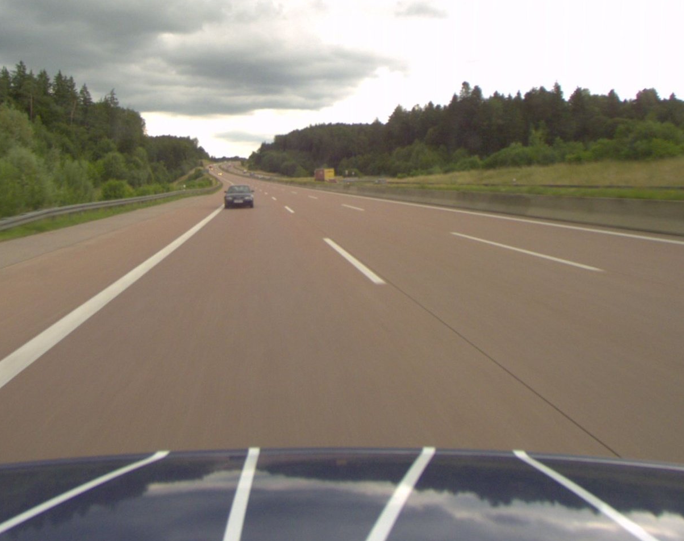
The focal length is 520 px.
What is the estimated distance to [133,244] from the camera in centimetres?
1389

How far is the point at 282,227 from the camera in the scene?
18.5m

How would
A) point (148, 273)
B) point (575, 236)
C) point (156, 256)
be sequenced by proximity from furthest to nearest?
point (575, 236) > point (156, 256) > point (148, 273)

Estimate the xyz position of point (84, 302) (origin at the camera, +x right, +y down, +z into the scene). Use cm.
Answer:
(-375, 48, 709)

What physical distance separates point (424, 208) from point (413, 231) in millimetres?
11726

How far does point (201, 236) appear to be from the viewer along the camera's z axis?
51.4 feet

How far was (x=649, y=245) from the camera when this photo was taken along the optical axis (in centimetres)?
1298

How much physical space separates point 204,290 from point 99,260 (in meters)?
4.46

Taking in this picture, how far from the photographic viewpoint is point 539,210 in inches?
778

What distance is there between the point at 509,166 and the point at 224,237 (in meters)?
73.1

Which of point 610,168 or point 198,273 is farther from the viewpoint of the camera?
point 610,168

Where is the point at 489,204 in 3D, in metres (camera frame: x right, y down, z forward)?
(6.10, -2.99, 23.73)

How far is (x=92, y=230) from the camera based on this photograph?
1798 cm

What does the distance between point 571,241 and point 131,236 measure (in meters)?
12.4

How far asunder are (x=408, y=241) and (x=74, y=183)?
28397mm

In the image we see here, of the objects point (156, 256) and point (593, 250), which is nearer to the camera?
point (156, 256)

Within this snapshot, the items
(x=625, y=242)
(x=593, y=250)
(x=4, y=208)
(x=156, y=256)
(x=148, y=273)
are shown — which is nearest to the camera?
(x=148, y=273)

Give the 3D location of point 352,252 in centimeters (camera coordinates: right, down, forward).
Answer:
(12, -45, 1207)

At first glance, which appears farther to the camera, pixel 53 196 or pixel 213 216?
pixel 53 196

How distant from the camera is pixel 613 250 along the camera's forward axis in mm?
12183

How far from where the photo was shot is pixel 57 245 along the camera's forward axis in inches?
539

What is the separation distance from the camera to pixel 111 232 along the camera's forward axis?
1699 centimetres

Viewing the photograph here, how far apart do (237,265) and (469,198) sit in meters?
17.9
